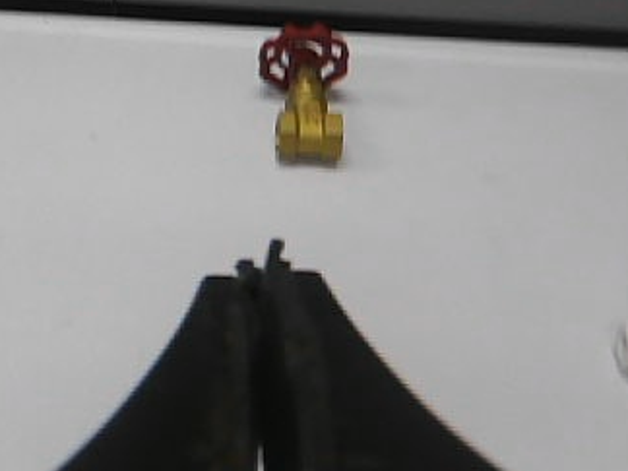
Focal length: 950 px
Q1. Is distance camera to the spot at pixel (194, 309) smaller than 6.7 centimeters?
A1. No

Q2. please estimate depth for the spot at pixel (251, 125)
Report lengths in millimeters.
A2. 526 millimeters

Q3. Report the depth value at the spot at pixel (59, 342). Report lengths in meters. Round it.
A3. 0.40 meters

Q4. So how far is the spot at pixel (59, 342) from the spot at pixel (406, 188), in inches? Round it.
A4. 8 inches

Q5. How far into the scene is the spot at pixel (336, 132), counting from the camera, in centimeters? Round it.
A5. 49 centimeters

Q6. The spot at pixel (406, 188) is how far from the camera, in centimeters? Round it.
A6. 50 centimeters

